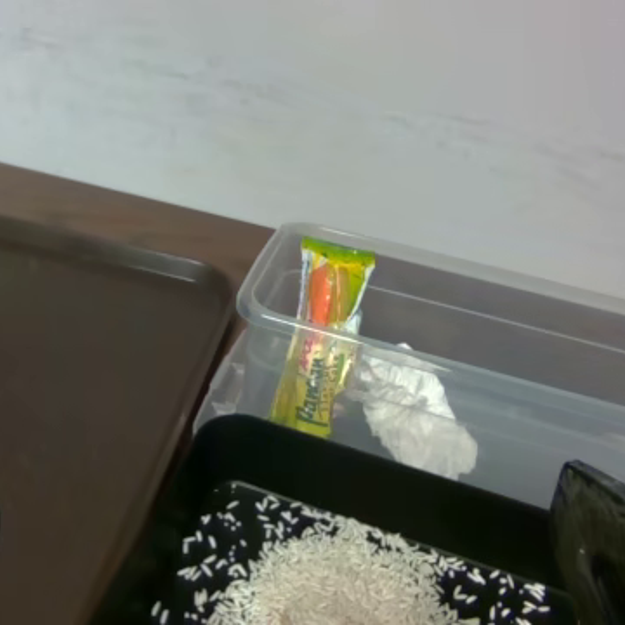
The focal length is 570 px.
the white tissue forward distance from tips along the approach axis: 19.7 centimeters
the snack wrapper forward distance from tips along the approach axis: 25.8 centimeters
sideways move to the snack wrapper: 4.6 centimeters right
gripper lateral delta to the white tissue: 9.0 centimeters right
